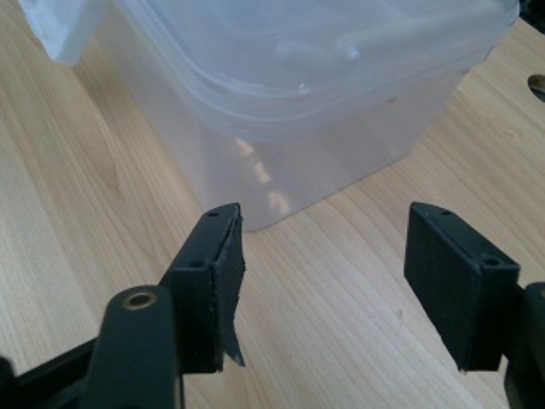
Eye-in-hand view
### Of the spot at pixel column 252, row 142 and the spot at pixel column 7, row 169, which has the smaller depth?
the spot at pixel column 252, row 142

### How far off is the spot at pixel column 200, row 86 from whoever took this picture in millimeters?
142 mm

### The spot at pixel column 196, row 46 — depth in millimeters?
144 mm

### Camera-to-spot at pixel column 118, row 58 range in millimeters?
260 mm

